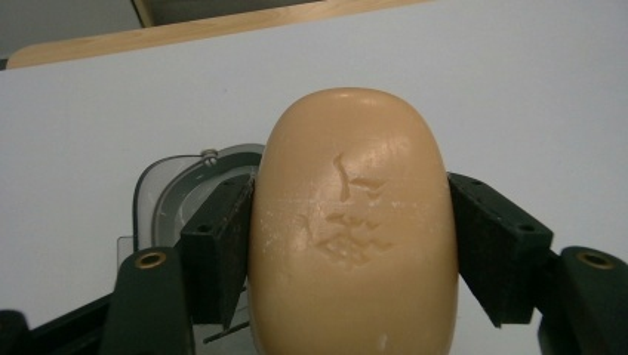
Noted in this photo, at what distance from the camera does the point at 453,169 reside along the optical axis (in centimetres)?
25.0

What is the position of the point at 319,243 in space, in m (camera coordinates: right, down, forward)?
(0.001, 0.016, 0.077)

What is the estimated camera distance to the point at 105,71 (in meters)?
0.300

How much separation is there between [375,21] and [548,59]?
0.191 metres

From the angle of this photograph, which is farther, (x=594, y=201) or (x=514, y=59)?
(x=514, y=59)

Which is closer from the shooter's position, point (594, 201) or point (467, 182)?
point (467, 182)

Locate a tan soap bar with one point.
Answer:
(351, 228)

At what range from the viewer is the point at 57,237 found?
20.6cm

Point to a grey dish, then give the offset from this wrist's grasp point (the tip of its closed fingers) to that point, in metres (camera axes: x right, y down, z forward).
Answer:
(175,190), offset (-0.088, 0.000, 0.068)

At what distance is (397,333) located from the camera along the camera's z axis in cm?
7.1

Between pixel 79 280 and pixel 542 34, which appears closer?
pixel 79 280

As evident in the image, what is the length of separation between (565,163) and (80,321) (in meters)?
0.319

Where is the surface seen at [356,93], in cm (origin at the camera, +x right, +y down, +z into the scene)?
(1.2, -2.5, 9.5)

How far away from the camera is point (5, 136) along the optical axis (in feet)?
0.825

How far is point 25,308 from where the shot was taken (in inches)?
7.16

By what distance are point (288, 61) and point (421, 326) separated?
293mm

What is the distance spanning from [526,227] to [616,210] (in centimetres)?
24.1

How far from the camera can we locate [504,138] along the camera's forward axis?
272mm

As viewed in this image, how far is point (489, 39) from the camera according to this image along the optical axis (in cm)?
36.0
